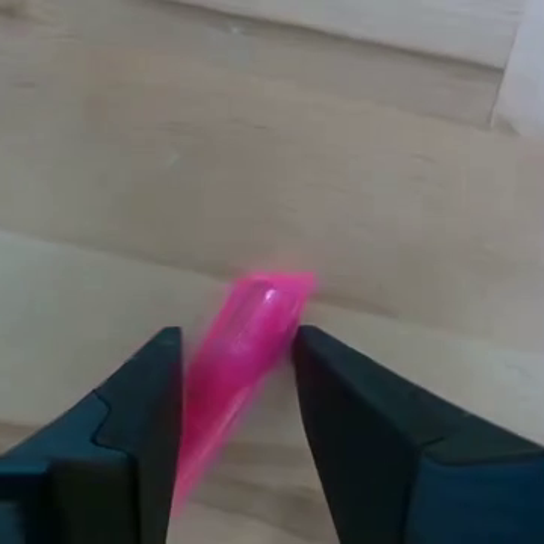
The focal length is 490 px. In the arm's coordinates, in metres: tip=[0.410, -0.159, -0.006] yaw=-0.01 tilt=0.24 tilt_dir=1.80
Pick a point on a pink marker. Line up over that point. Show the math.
Pink marker: pixel (250, 337)
Going straight down, the gripper lands at: (248, 351)
Gap right in the picture ≈ 0.000 m
Gap up in the picture ≈ 0.003 m
Picture right, in the arm's axes = (cos(yaw), sin(yaw)) = (cos(-0.01), sin(-0.01)) = (1.000, -0.010)
Picture up, in the arm's axes = (-sin(yaw), cos(yaw)) = (0.010, 1.000)
Move = gap right · picture right + gap up · picture up = 0.000 · (1.000, -0.010) + 0.003 · (0.010, 1.000) = (0.000, 0.003) m
New position = tip + move = (0.410, -0.159) + (0.000, 0.003) = (0.410, -0.156) m
Length of the move = √(0.000² + 0.003²) = 0.003 m
Lined up already (within 0.02 m)? 0.003 < 0.02, so yes
